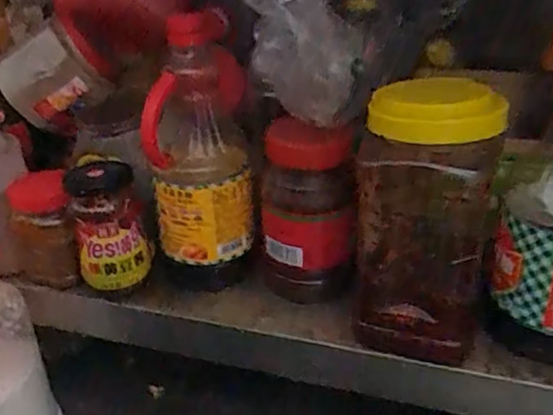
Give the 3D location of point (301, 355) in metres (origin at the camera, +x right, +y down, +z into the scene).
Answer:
(0.023, 0.134, 0.525)

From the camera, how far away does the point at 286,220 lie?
539 millimetres

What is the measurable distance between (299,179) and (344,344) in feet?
0.490

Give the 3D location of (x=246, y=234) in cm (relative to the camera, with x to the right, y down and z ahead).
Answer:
(-2.8, 2.6, 55.6)

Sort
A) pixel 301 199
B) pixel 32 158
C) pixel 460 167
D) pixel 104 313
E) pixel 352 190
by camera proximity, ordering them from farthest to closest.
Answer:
pixel 32 158
pixel 104 313
pixel 301 199
pixel 352 190
pixel 460 167

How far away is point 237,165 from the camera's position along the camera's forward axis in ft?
1.757

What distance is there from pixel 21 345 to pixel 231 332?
0.208 metres

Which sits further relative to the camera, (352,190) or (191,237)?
(191,237)

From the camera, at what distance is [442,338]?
0.468 metres

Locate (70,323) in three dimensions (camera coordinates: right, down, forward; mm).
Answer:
(-215, 121, 606)

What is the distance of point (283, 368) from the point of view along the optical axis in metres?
0.540

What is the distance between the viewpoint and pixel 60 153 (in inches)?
25.70

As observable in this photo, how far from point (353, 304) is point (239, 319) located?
0.353 feet

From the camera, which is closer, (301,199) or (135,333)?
(301,199)

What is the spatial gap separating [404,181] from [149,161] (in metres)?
0.249

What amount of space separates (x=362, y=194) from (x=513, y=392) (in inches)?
7.87

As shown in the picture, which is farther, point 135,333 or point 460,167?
point 135,333

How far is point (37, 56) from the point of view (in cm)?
67.3

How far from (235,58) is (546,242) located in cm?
31.7

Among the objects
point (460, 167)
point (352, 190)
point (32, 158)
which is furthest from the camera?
point (32, 158)

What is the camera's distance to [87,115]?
63.2cm

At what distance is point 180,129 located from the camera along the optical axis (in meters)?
0.529

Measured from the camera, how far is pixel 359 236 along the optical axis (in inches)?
19.35
